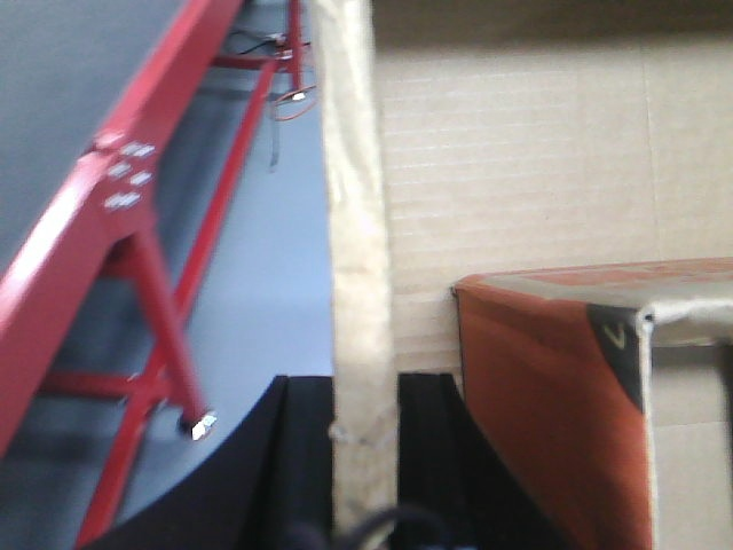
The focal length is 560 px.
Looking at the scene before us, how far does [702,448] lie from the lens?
24.6cm

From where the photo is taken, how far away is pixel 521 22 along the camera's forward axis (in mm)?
268

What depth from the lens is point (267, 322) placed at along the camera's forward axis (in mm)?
1563

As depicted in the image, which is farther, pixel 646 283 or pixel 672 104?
pixel 672 104

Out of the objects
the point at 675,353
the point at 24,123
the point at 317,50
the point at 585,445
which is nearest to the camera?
the point at 317,50

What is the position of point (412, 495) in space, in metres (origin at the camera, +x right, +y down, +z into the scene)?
(0.008, 0.034, 0.078)

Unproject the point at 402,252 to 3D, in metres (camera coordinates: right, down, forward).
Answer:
(0.023, 0.001, 0.261)

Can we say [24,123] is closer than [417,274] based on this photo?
No

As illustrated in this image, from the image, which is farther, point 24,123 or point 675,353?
point 24,123

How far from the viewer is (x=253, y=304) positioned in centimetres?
158.3

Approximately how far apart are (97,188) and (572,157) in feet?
1.899

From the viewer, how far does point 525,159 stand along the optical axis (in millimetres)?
255

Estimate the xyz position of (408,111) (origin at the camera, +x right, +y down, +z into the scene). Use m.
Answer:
(0.026, -0.064, 0.263)

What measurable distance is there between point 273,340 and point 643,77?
4.453 feet

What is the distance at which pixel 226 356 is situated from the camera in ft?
4.961

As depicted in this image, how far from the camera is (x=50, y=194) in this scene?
0.631 metres

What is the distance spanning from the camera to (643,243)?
0.259 m

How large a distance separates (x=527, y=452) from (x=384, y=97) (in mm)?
163

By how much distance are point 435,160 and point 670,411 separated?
0.493 feet

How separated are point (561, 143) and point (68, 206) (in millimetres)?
560

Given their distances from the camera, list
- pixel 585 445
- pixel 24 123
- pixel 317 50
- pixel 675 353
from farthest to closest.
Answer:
pixel 24 123 → pixel 675 353 → pixel 585 445 → pixel 317 50

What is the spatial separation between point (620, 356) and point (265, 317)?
1483 millimetres

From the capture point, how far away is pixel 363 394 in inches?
3.30
